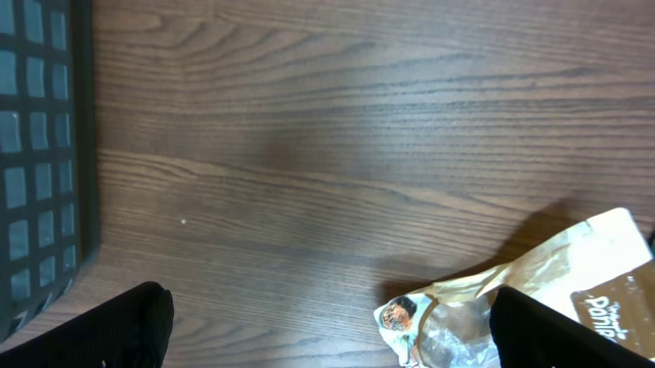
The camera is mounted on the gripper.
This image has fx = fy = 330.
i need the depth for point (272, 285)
about 33 centimetres
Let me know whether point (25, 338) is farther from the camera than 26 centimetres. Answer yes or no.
yes
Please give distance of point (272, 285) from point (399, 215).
about 14 centimetres
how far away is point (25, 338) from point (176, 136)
about 28 centimetres
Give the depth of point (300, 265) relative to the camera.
about 32 centimetres
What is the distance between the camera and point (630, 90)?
about 28 centimetres
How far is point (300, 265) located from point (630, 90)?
about 33 centimetres
